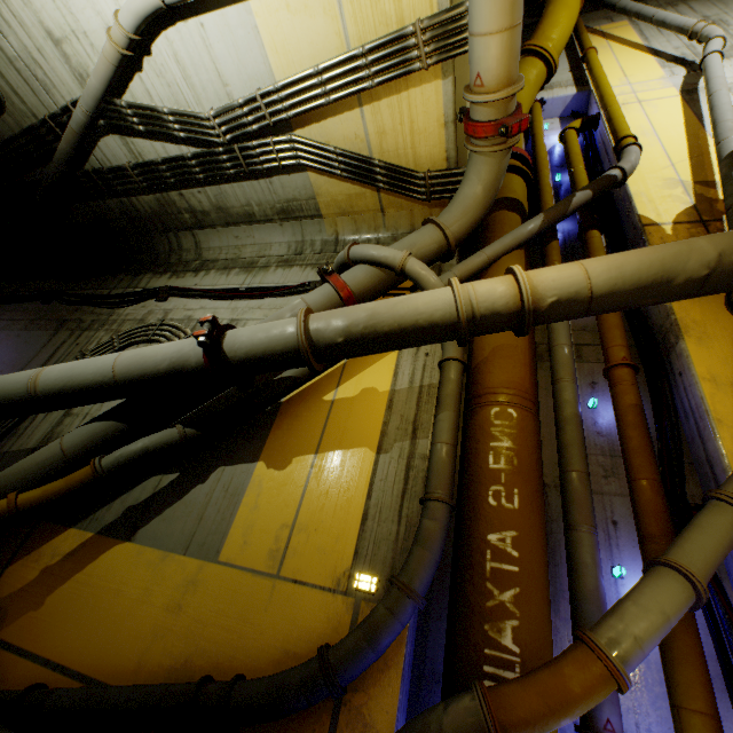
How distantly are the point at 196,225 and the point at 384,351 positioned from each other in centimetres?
550

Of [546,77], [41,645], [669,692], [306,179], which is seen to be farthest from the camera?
[546,77]

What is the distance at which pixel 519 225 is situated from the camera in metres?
5.27

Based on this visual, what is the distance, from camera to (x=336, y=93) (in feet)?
15.1

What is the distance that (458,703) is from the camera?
2.04 m

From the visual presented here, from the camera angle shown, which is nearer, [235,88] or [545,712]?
[545,712]

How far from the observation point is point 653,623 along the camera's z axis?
211 centimetres

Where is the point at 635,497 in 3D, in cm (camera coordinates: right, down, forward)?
(229, 112, 313)

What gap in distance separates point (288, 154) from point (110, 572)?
563cm

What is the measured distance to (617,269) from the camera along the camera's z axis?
300 centimetres

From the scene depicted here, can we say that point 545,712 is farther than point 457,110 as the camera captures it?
No

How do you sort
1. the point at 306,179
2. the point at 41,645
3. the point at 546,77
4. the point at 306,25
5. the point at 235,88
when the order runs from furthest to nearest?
the point at 546,77
the point at 306,179
the point at 235,88
the point at 306,25
the point at 41,645

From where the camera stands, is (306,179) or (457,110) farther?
(306,179)

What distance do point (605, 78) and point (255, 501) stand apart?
9647mm

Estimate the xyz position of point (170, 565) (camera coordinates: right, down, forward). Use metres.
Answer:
(-1.91, 1.94, 3.57)

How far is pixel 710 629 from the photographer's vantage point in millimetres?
2742

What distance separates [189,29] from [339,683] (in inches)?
273

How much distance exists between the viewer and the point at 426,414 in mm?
3955

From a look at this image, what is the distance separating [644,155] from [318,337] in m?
6.42

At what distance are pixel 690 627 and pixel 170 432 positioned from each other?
462 centimetres

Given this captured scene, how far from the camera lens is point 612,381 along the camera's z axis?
12.5 ft

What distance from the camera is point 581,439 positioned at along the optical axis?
3482 mm

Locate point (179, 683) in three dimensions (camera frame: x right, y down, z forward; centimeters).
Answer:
(-142, 239, 277)
